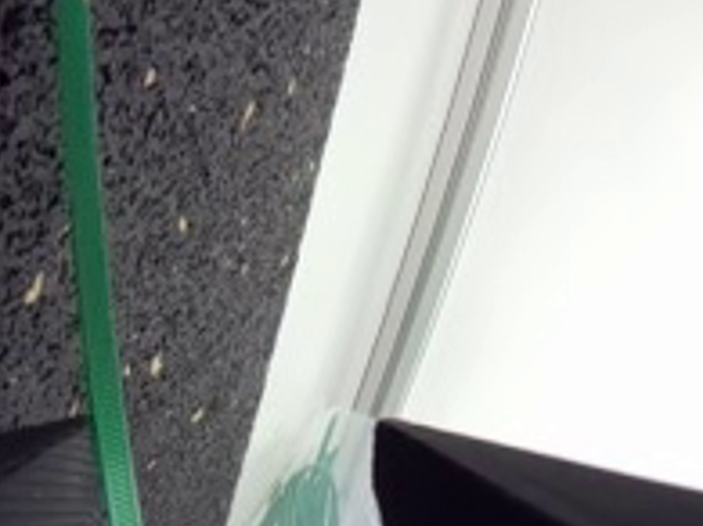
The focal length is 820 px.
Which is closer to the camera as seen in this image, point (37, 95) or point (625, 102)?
point (37, 95)

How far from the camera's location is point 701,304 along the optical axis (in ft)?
2.087

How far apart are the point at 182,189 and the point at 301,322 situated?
227 mm

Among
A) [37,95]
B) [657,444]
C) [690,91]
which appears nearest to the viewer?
[37,95]

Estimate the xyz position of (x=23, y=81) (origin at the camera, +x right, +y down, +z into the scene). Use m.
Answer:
(-0.044, -0.025, 0.104)

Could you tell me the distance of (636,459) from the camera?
2.324 ft

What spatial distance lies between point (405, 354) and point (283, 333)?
1.112 feet

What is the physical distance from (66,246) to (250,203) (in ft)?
0.279

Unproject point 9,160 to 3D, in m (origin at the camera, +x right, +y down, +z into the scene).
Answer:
(-0.048, -0.014, 0.108)

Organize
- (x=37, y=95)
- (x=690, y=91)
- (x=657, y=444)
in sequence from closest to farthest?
(x=37, y=95) < (x=690, y=91) < (x=657, y=444)

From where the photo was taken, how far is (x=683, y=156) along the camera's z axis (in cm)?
59.8

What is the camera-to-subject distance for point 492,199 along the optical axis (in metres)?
0.662

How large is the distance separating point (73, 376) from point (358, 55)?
197mm

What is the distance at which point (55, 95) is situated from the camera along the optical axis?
0.112 meters

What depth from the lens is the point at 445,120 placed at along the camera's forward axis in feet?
1.984

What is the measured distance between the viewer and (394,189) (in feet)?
1.642

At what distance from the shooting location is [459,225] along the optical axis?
63.5 cm

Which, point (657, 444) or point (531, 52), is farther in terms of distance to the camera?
point (657, 444)

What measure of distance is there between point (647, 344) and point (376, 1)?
463 mm

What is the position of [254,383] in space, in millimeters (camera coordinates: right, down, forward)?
(-35, 44, 294)

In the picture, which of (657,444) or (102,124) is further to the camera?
(657,444)

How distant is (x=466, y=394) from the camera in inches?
29.16

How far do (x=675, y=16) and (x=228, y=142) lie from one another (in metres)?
0.489
